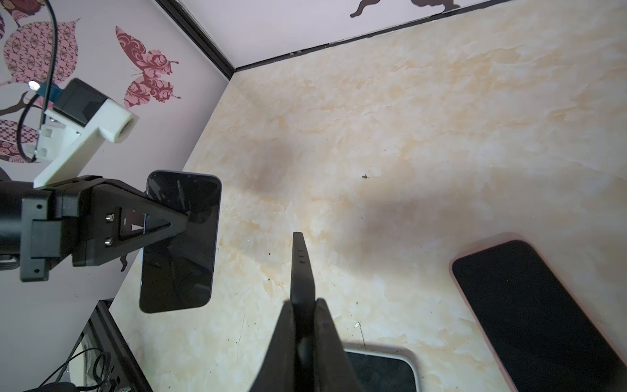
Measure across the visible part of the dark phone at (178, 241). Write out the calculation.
Physical size ≈ 14.4 cm
Edge pixels: (173, 310), (185, 172)
Size in the image = √((185 − 173)² + (310 − 172)²) = 139 px
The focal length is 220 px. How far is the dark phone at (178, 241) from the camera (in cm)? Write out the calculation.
Distance = focal length × physical size / size in the image = 220 × 14.4 / 139 = 22.8 cm
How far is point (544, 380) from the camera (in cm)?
16.8
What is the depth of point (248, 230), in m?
0.400
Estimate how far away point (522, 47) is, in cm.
28.7
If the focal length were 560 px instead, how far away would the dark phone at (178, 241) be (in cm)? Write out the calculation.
Distance = focal length × physical size / size in the image = 560 × 14.4 / 139 = 58.0 cm
